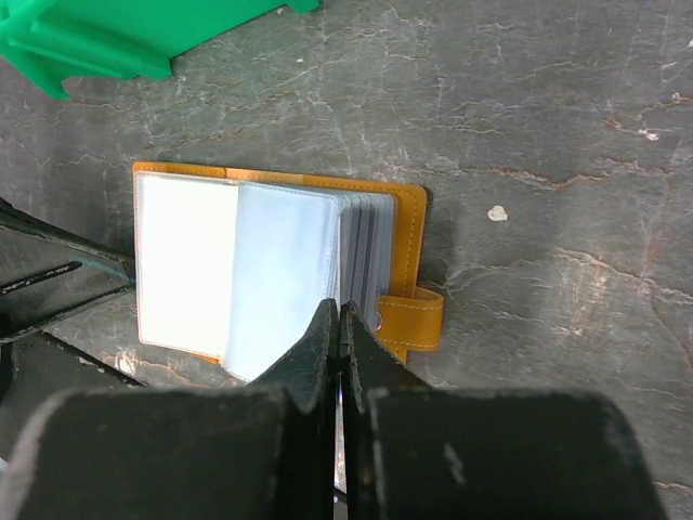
Pixel (552, 319) has a depth from the camera of 164 mm.
Of pixel (226, 365) and pixel (47, 152), the camera is closer to pixel (226, 365).
In camera coordinates, pixel (336, 168) has a depth of 193 mm.
